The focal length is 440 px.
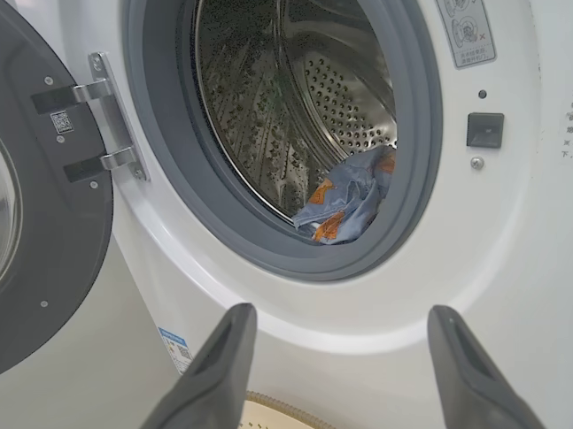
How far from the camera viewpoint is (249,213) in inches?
21.03

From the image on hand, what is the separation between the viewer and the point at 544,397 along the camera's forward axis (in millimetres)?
307

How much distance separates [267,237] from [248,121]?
29.6 cm

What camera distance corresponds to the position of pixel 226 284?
1.794 feet

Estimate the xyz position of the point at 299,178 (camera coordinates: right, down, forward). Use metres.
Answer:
(0.022, -0.060, 0.754)

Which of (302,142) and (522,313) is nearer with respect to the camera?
(522,313)

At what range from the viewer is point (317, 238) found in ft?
1.605

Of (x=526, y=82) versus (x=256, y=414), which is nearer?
(x=526, y=82)

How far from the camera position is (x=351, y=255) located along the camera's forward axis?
0.396m

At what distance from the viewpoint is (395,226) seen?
1.153ft

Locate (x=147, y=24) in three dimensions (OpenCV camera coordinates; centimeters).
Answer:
(-12.7, -17.3, 44.2)

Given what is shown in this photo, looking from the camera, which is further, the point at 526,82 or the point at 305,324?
the point at 305,324

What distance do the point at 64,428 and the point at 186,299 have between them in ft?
1.195

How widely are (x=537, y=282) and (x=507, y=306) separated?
0.101ft

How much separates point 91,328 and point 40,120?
63.8cm

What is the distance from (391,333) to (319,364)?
0.111 metres

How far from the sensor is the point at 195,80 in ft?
1.765

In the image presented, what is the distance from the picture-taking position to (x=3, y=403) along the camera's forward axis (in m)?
0.802

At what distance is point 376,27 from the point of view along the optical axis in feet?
0.975

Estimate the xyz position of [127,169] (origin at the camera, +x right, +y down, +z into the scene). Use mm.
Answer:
(-188, -51, 549)

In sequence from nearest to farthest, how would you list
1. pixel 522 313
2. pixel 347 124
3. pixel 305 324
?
pixel 522 313 → pixel 305 324 → pixel 347 124

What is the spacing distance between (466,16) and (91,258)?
0.462 meters

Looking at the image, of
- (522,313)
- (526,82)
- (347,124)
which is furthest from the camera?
(347,124)
